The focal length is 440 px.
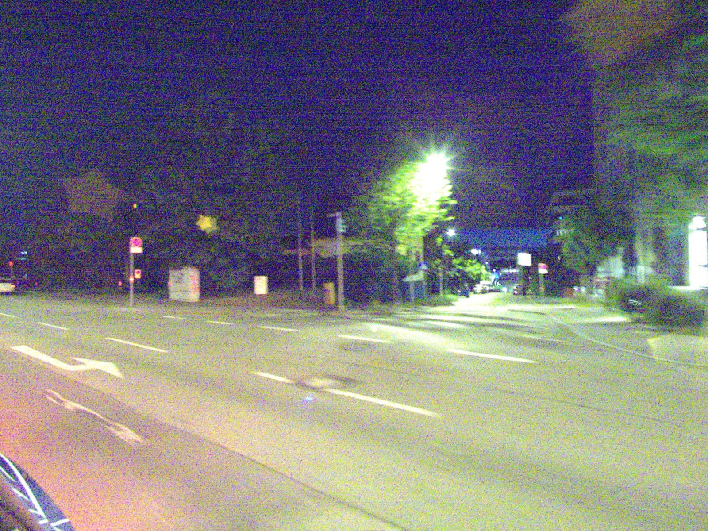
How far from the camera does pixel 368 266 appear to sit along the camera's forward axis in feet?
100

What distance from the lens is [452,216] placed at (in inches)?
927

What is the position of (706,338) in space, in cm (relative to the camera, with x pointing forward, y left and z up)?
(811, -672, -135)

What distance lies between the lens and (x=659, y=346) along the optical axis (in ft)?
26.2

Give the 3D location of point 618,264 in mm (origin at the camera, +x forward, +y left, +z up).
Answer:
(36932, -22712, 96)

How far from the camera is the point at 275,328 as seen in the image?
10924mm

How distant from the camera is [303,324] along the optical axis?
11730 millimetres

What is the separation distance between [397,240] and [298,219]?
9.32m

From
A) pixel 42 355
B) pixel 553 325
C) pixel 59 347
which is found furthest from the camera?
pixel 553 325

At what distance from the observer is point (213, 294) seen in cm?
2299

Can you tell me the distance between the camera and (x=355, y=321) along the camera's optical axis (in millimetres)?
12484

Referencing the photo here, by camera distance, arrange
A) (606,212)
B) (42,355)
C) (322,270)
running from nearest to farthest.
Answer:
(42,355)
(606,212)
(322,270)

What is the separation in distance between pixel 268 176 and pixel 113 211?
14126mm

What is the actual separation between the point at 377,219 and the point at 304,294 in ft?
19.7

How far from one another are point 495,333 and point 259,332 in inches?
214

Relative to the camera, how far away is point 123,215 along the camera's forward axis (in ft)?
102

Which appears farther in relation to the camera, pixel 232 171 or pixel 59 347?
pixel 232 171

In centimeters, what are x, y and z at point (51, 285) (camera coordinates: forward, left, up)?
(4714, 3125, -195)

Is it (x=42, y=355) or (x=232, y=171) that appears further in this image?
(x=232, y=171)

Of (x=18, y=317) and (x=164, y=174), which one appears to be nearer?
(x=18, y=317)

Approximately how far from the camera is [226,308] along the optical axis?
18.3 meters

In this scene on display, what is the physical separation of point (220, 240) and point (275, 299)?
3.99 meters

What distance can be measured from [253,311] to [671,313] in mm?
13873
